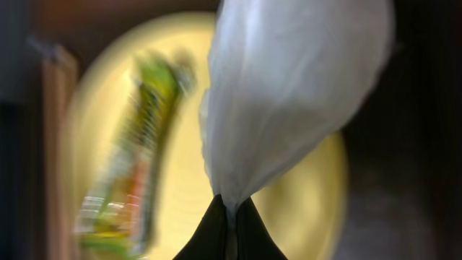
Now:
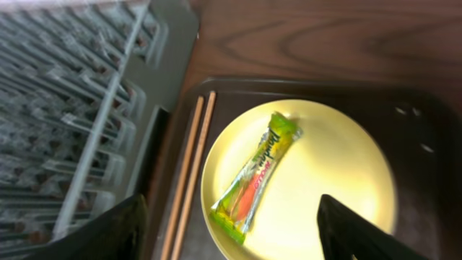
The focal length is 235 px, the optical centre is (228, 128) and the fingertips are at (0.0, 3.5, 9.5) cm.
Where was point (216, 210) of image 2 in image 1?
[93, 232]
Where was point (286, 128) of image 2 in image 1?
[167, 77]
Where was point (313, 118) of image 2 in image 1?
[205, 48]
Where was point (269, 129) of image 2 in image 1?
[141, 86]
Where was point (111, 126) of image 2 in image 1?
out of view
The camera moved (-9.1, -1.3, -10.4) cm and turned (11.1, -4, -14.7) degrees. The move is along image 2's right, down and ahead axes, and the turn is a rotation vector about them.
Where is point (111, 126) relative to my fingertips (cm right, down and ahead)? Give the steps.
In image 1: out of view, so can't triangulate
Depth by eye ≈ 24.8 cm
Right of the camera ≈ -12.5 cm
Down from the camera ≈ -0.2 cm
From the fingertips = (right, down, depth) − fingertips = (-12.5, -0.2, 24.8) − (0.0, 3.5, 9.5) = (-12.5, -3.7, 15.3) cm
Between the fingers? no
